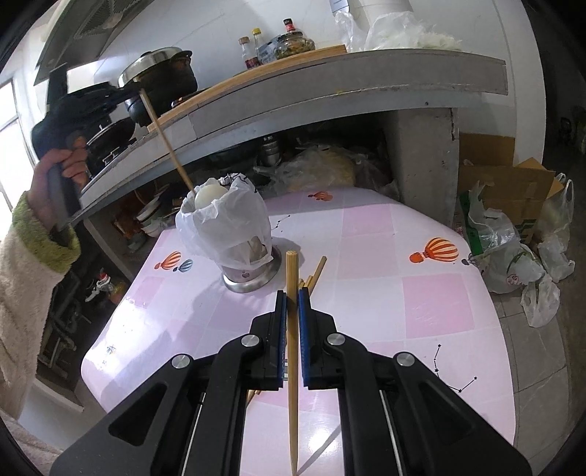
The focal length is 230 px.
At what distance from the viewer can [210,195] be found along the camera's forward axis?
0.28 meters

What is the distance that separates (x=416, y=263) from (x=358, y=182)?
0.34m

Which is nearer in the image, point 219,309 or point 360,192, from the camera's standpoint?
point 219,309

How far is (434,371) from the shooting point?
185 mm

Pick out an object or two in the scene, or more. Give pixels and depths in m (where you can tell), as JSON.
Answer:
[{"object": "holder", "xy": [249, 276], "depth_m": 0.367}, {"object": "chopstick", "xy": [292, 362]}]

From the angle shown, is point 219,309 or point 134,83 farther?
point 219,309

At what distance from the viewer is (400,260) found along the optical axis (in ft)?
1.05

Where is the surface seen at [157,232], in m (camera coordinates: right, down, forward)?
(-0.596, -0.042, 0.884)

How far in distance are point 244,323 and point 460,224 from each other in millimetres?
624

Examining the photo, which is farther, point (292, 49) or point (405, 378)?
point (292, 49)

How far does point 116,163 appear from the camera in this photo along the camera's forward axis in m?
0.47

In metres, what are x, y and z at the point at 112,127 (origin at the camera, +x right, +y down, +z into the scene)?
(-0.749, -0.481, 0.630)

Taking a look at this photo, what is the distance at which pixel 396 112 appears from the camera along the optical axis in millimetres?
331

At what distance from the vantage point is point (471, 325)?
200 millimetres

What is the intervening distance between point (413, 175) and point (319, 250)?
0.26 metres

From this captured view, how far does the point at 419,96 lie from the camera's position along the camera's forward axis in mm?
287

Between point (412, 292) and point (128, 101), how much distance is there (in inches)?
35.82

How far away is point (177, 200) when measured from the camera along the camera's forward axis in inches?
31.47
